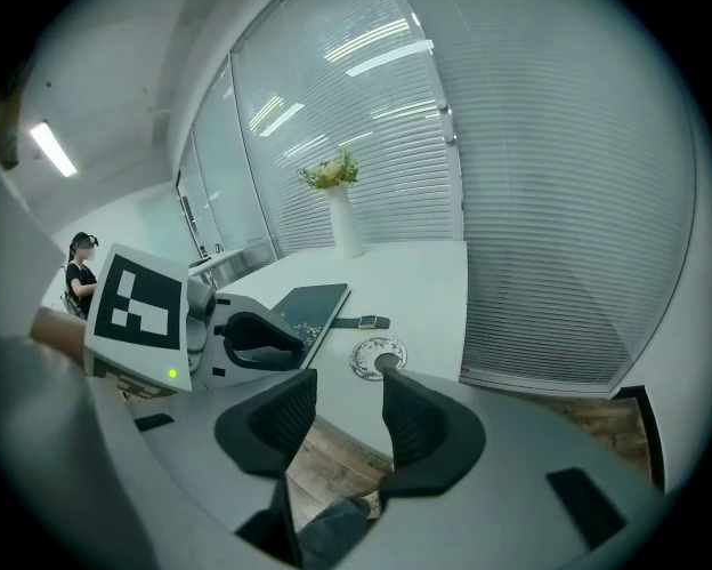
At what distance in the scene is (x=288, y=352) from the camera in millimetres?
201

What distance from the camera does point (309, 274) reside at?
0.496 meters

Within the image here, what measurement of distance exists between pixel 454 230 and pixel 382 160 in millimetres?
341

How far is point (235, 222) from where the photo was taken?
1.219 meters

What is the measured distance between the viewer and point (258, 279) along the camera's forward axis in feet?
1.891

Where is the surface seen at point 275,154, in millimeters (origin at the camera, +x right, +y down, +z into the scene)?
(-414, -674, 713)

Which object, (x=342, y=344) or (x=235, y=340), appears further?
(x=342, y=344)

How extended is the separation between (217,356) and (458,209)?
63.8 centimetres

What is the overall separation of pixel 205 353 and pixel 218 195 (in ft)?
5.895

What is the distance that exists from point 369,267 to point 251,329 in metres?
0.332

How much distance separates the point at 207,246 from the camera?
2003mm

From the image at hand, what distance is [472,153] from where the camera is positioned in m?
0.375

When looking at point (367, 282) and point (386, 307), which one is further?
point (367, 282)

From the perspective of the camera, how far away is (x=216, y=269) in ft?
3.997

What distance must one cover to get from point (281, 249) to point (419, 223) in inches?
34.25

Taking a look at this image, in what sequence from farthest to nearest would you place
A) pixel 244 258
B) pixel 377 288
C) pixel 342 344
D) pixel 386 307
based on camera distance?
pixel 244 258
pixel 377 288
pixel 386 307
pixel 342 344

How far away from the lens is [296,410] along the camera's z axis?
0.073m

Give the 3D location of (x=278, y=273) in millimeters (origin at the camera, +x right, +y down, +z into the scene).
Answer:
(-274, -40, 580)

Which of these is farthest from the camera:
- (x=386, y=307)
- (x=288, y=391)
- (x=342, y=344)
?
(x=386, y=307)

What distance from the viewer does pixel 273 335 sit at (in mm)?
180

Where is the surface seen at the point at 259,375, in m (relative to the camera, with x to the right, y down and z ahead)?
(-0.088, 0.083, 0.135)

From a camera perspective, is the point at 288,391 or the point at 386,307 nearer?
the point at 288,391

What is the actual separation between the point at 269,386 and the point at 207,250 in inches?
120.48
